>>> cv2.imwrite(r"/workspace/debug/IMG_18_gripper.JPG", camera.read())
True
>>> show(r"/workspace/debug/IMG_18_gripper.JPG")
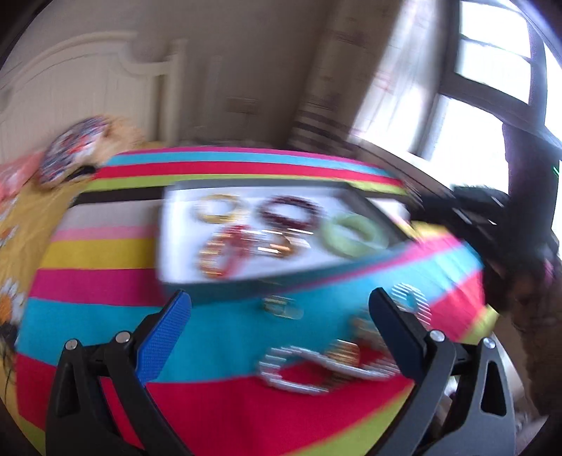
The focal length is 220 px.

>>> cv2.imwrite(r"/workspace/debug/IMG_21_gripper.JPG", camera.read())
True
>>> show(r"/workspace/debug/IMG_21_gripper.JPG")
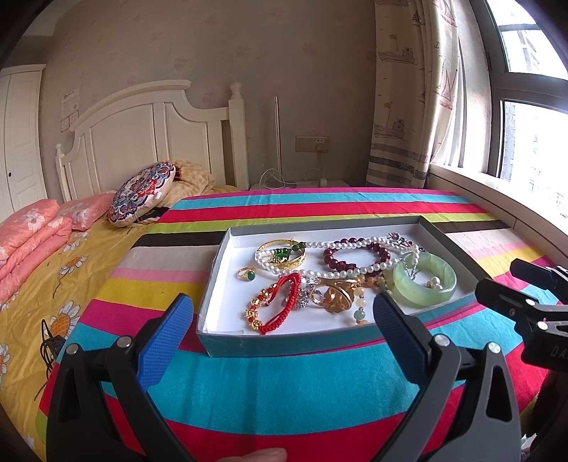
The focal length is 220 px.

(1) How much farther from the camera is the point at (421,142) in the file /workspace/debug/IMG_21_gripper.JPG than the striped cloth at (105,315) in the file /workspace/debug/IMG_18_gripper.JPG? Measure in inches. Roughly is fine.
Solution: 19 inches
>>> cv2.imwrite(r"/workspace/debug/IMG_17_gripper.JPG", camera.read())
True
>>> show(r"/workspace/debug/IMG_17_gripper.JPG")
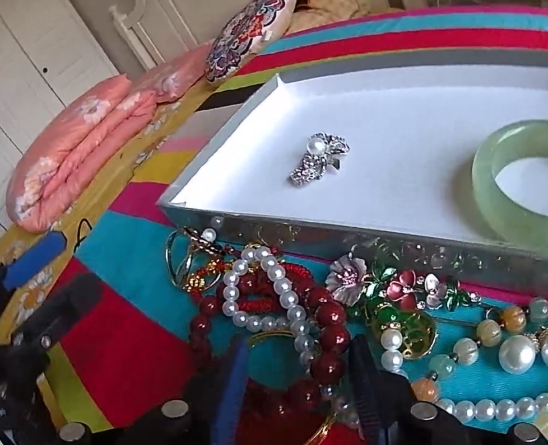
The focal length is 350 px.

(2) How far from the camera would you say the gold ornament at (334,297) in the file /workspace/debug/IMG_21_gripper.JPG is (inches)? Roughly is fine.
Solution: 8 inches
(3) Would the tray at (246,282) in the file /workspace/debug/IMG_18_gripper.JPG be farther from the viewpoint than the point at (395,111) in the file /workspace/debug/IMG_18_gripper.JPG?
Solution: No
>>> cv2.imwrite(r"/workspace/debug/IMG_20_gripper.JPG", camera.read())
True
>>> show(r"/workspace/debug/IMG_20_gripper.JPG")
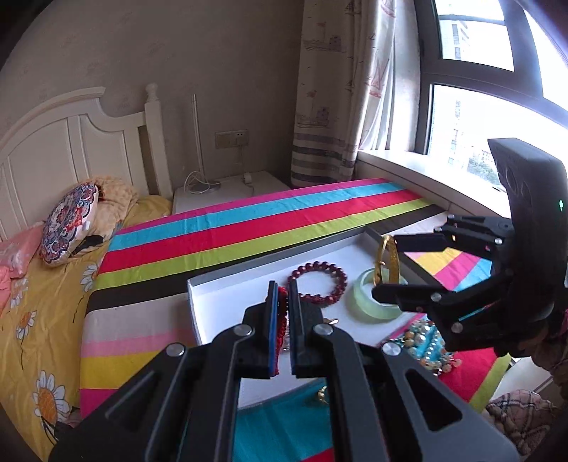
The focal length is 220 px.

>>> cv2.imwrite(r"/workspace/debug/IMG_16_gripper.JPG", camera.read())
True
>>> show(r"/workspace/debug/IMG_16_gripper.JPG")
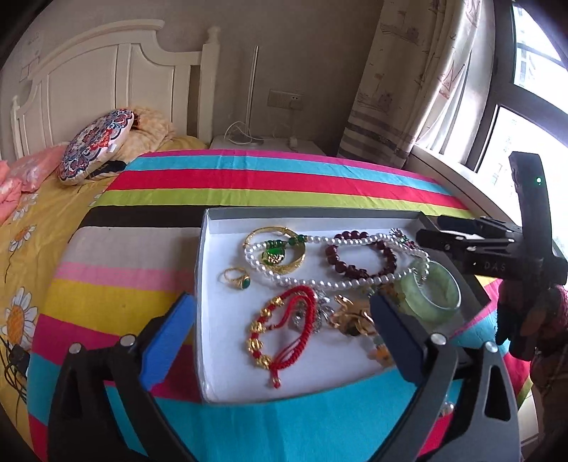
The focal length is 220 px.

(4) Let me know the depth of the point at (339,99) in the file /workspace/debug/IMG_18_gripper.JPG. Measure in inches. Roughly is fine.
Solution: 32 inches
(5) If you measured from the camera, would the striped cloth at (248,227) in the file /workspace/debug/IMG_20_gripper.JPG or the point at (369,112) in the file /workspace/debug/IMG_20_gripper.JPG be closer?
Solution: The striped cloth at (248,227) in the file /workspace/debug/IMG_20_gripper.JPG
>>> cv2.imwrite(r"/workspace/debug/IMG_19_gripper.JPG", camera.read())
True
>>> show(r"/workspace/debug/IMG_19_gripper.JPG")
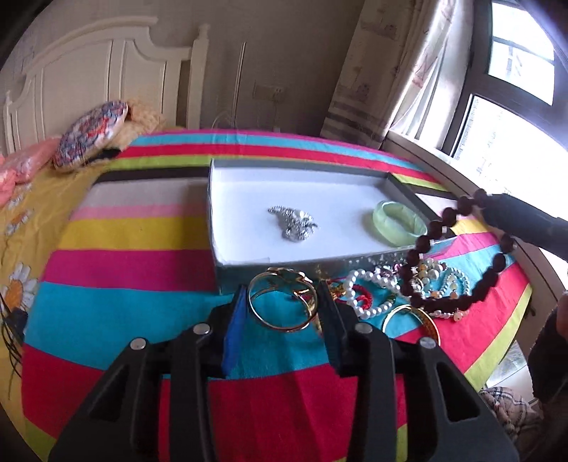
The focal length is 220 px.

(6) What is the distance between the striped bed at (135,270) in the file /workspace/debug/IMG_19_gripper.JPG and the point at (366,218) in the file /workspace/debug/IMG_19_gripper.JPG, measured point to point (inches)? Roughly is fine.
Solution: 10 inches
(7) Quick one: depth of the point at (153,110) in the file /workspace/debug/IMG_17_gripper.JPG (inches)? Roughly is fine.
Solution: 50 inches
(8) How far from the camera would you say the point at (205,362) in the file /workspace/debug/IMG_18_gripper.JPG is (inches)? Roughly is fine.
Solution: 5 inches
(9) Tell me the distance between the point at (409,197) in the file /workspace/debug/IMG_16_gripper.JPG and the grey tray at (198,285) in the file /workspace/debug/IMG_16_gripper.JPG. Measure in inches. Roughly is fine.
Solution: 16 inches
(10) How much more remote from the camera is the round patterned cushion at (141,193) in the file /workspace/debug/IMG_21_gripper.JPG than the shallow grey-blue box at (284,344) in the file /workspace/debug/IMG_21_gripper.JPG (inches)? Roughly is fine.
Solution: 22 inches
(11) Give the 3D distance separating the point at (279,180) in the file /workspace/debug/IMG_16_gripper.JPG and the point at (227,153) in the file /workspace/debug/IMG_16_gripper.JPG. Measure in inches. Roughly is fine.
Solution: 6 inches
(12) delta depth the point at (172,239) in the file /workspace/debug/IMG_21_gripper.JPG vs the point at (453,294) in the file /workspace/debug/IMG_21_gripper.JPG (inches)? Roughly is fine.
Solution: 6 inches
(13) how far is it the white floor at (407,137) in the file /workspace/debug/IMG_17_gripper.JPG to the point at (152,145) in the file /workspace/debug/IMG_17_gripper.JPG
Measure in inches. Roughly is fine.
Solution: 36 inches
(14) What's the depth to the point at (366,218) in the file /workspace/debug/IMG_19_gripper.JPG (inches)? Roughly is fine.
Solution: 10 inches
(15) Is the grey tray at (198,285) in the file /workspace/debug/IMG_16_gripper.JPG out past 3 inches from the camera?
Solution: Yes
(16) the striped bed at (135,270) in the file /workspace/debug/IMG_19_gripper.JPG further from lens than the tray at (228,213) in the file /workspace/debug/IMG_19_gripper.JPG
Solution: No
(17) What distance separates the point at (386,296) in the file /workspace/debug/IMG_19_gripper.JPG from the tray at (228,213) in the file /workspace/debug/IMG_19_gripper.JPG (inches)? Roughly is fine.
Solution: 7 inches
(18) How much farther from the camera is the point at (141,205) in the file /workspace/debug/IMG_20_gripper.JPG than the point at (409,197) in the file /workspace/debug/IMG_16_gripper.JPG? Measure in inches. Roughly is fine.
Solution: 17 inches
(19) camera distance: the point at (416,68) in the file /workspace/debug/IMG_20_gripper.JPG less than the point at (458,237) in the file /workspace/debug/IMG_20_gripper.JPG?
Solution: No
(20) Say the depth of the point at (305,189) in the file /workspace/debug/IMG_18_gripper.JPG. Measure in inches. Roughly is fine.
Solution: 13 inches
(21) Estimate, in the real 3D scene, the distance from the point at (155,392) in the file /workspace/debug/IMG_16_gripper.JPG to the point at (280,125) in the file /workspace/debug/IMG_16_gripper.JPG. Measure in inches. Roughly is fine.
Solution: 44 inches
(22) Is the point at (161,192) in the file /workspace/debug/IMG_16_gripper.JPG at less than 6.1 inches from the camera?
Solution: No
